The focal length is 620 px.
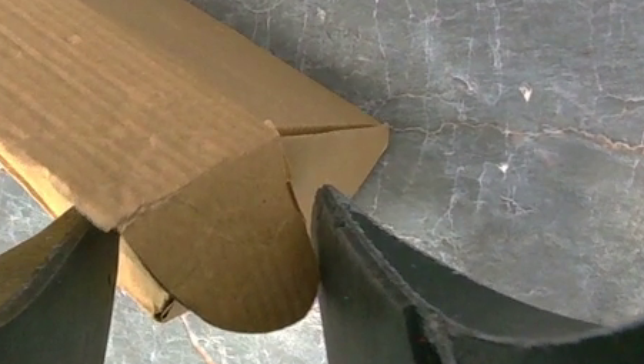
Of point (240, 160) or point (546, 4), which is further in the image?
point (546, 4)

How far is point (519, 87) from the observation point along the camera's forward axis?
0.202 meters

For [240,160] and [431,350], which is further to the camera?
[240,160]

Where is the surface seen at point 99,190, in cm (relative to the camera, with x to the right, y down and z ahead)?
(-4.1, 0.2, 11.0)

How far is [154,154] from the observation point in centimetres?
11.9

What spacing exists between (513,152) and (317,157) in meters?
0.072

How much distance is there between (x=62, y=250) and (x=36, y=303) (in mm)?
19

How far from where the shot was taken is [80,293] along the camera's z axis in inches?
3.97

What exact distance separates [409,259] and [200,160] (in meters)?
0.045

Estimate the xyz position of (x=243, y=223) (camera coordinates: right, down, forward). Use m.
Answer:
(-0.016, 0.008, 0.126)

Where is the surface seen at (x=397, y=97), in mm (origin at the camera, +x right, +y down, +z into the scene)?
(25, -29, 215)

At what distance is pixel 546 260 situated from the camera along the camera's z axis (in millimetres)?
204

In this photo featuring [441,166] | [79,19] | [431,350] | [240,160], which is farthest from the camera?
[441,166]

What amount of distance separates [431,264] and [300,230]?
4.1 cm

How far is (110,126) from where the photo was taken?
12.2 cm

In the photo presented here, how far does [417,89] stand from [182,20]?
8.2cm

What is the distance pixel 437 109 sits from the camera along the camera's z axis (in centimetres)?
21.1

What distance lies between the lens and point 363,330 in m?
0.098

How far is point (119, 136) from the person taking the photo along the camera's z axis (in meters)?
0.121

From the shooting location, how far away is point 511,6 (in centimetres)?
20.0

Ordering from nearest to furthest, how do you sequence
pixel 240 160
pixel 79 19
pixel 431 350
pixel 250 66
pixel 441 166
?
pixel 431 350 → pixel 240 160 → pixel 79 19 → pixel 250 66 → pixel 441 166

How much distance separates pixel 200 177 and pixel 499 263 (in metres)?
0.123

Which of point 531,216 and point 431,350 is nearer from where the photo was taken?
point 431,350
